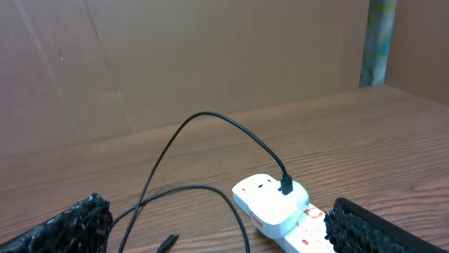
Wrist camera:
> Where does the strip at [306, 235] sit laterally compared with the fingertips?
right: 8.8 cm
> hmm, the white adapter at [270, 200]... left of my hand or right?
right
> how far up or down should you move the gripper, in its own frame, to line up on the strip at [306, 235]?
down: 13.5 cm
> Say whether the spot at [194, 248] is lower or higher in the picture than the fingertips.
lower
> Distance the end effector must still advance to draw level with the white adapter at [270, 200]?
13.1 cm
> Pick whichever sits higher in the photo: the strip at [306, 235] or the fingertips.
the fingertips
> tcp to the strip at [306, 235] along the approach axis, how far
9.8 cm
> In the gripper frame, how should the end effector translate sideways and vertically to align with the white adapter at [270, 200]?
right: 5.4 cm and down: 11.7 cm
